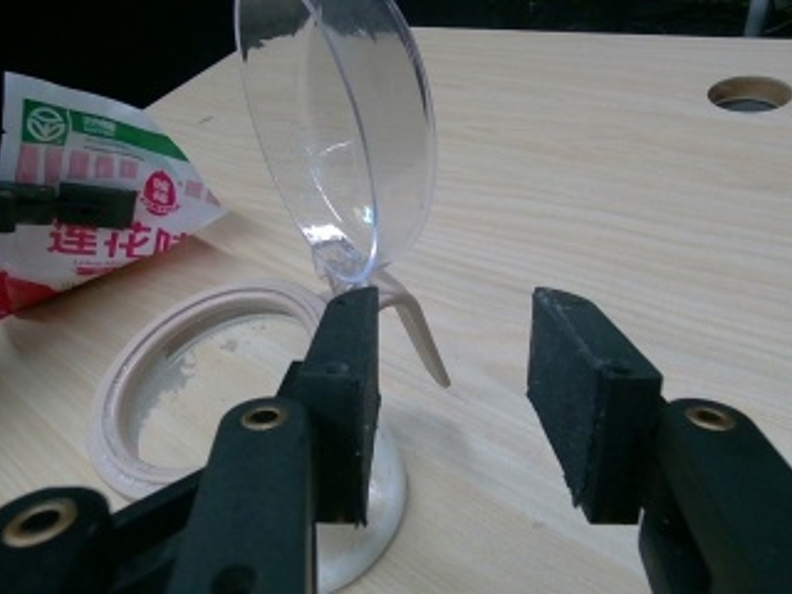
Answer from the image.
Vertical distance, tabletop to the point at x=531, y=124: 0.0 cm
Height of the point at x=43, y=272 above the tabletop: 3.9 cm
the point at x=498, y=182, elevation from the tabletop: 0.0 cm
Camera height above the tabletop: 20.7 cm
